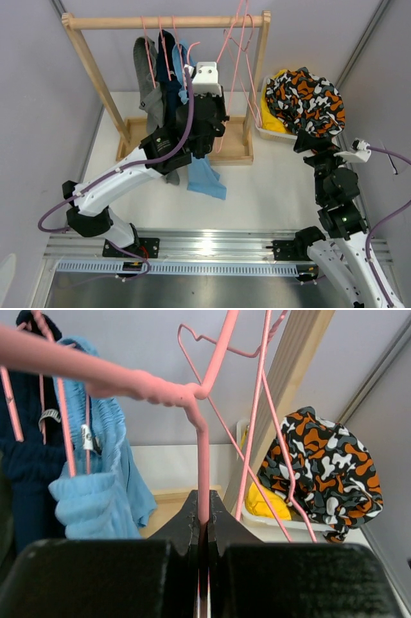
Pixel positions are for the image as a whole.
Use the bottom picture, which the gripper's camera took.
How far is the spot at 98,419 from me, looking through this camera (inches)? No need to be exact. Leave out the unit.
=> 12
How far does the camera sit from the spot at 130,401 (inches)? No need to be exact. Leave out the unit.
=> 25
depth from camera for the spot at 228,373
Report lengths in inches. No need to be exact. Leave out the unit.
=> 25
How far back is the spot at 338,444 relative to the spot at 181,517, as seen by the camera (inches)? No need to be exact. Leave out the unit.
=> 21
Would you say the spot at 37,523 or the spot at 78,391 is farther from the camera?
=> spot at 78,391
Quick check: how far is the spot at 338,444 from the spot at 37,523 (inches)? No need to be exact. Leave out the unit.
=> 25
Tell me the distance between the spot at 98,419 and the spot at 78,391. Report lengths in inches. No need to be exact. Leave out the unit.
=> 2
